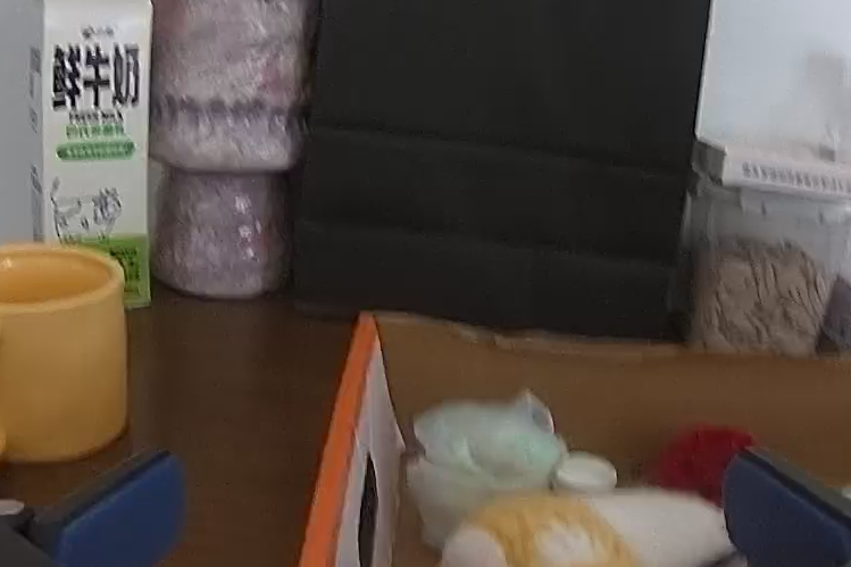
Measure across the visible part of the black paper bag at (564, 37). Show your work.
Actual size ≈ 24.9 cm
Edges: (323, 10), (702, 54)
Size in pixels = √((702 − 323)² + (54 − 10)²) = 382 px
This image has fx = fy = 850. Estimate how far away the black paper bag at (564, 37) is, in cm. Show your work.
Distance from the camera = focal length × actual size / size in pixels = 850 × 24.9 / 382 = 55.4 cm
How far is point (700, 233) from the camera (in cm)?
57.9
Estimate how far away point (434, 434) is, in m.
0.325
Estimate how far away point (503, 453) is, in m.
0.310
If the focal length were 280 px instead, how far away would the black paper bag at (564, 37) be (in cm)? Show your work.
Distance from the camera = focal length × actual size / size in pixels = 280 × 24.9 / 382 = 18.3 cm
